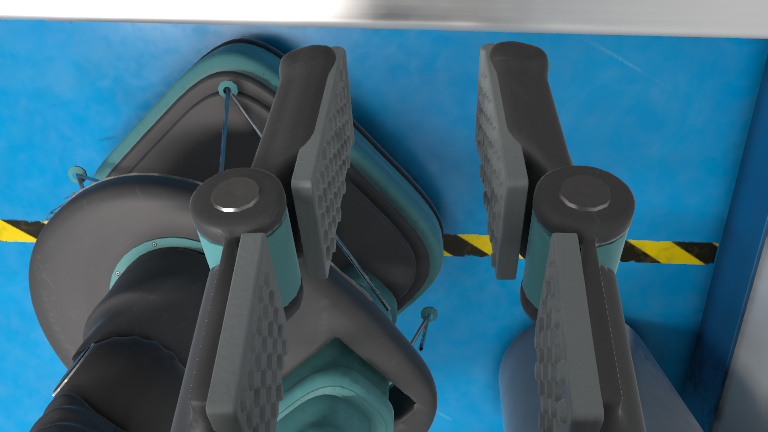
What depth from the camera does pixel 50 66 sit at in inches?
43.78

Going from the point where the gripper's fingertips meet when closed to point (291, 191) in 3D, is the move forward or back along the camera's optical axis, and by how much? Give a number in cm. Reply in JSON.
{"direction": "back", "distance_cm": 1.9}

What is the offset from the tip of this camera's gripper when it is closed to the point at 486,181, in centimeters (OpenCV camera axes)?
(1.4, 1.0, -0.5)

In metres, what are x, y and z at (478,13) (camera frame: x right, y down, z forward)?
(0.023, -0.049, 0.163)

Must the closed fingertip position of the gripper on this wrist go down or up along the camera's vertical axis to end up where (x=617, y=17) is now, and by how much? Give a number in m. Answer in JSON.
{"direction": "up", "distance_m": 0.032}

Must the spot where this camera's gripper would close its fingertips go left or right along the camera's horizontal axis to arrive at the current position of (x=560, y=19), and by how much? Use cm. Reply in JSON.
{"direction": "right", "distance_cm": 3.7}

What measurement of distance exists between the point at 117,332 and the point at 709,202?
0.987 meters

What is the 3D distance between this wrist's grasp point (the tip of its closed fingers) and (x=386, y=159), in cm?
96.7

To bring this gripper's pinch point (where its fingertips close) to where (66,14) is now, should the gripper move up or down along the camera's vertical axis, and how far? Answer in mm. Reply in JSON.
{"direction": "up", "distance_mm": 34}

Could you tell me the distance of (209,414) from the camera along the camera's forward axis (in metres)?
0.079

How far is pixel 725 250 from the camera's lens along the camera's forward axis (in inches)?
46.42

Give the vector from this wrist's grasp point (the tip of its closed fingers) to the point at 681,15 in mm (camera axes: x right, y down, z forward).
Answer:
(66, -32, 26)

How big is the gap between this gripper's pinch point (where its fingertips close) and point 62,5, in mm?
97

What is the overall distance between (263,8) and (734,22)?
0.376 ft

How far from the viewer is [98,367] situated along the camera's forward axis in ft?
1.952

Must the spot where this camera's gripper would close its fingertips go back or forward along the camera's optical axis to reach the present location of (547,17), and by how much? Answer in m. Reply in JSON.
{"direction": "forward", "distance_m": 0.027}

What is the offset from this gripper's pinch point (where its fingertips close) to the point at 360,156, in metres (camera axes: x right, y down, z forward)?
(-0.042, -0.074, 0.882)

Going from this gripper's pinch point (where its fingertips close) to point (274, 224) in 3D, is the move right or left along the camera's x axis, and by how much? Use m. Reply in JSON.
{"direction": "left", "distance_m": 0.023}

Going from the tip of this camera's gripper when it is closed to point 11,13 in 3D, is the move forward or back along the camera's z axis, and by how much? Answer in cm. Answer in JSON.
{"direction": "forward", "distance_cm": 3.2}
